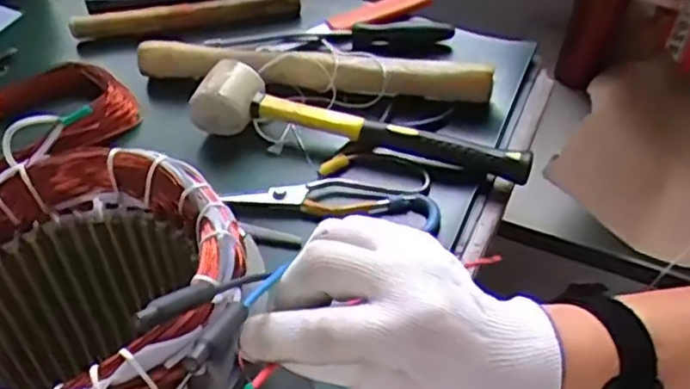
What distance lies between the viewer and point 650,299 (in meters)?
0.339

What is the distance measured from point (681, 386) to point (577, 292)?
0.063 metres

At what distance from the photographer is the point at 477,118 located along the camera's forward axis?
63.5cm

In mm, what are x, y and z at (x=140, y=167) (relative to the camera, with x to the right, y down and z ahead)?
(-93, -12, 306)

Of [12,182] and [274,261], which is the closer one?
[12,182]

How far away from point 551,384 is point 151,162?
200mm

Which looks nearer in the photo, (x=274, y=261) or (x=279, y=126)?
(x=274, y=261)

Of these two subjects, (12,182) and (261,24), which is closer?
(12,182)

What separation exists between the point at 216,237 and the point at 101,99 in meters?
0.358

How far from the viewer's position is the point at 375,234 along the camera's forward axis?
28.3cm

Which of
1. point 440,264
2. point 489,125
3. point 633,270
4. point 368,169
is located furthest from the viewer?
point 633,270

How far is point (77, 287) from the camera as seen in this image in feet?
1.116

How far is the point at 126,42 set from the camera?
706 mm

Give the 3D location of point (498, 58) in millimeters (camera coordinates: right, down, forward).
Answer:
(191, -169, 834)

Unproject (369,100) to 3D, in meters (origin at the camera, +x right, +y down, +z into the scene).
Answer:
(0.023, -0.089, 0.636)

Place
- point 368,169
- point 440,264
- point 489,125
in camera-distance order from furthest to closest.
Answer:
point 489,125
point 368,169
point 440,264

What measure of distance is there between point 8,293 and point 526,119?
0.520 meters

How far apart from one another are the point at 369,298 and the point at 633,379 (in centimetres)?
13.3

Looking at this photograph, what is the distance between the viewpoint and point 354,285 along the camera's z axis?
26.1 centimetres

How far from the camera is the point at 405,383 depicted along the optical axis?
0.867ft

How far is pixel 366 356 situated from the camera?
0.250 meters

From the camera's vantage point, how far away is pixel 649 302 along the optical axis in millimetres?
337

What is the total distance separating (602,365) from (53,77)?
530 mm
